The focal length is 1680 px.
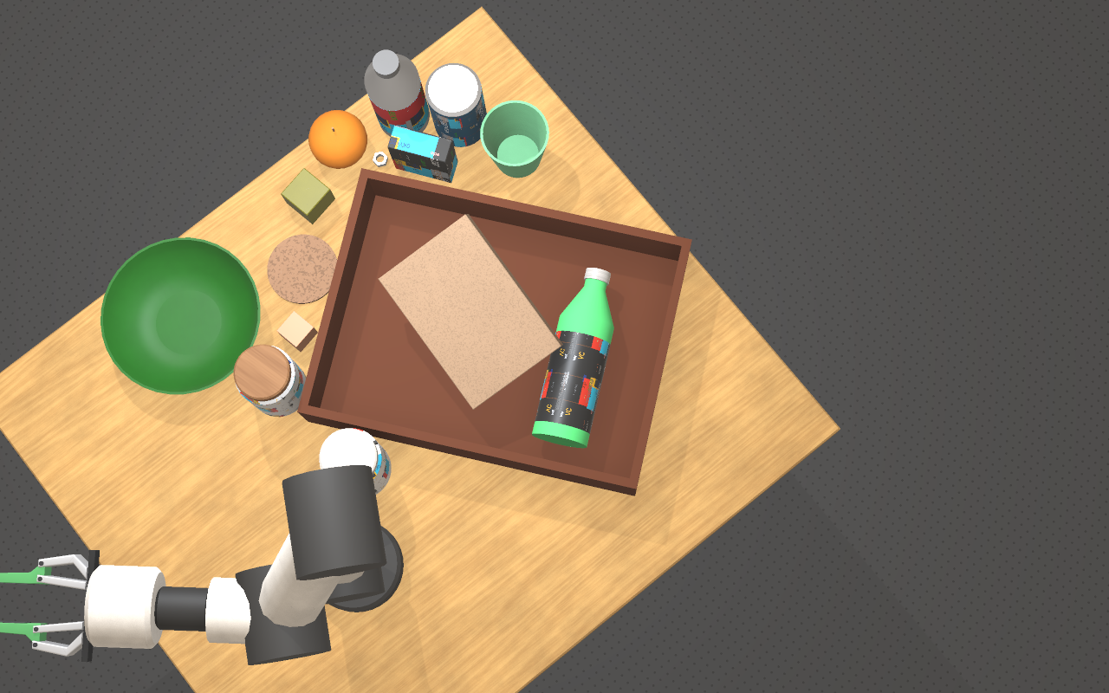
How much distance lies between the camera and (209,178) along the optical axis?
279.4 cm

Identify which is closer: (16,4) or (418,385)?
(418,385)

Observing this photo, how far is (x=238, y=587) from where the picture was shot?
1.629 meters

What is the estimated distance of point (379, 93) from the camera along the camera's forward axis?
6.349ft

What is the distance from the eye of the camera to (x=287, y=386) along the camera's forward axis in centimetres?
190.8

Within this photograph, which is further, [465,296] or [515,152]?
[515,152]

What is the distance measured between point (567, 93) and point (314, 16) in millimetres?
452

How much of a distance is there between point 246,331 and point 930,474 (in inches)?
46.92

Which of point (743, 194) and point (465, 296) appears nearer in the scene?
point (465, 296)

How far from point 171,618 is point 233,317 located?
1.637 feet

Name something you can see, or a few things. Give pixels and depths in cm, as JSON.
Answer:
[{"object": "cup", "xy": [515, 137], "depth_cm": 206.4}, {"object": "bottle", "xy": [396, 93], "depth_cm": 193.3}]

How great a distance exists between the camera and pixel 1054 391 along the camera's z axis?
8.818 ft

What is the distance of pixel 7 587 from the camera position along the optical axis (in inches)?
105.09

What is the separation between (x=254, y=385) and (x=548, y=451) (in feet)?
1.162

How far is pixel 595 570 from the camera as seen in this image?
6.435ft

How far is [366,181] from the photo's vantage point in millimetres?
1983

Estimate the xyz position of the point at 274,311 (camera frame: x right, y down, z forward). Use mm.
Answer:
(-340, -43, 2033)

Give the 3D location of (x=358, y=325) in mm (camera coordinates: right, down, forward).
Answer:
(-237, -26, 2023)
